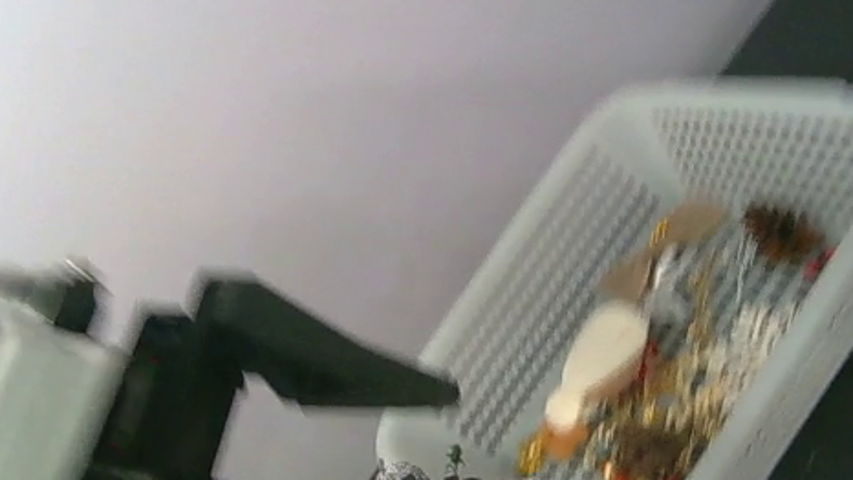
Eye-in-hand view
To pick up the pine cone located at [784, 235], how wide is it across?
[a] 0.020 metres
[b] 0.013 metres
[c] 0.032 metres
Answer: [c] 0.032 metres
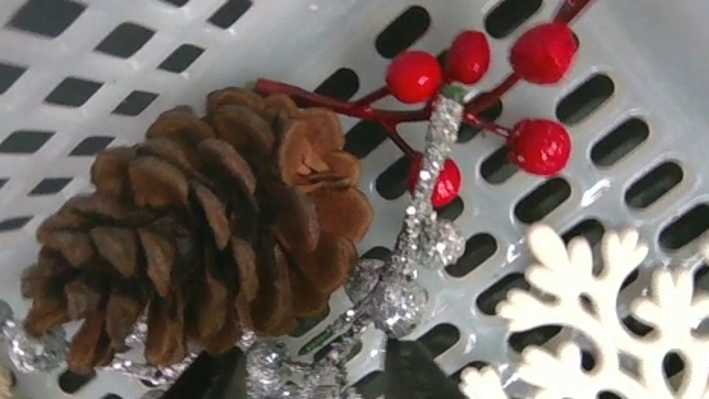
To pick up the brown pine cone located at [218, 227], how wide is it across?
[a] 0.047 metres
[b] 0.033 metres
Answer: [b] 0.033 metres
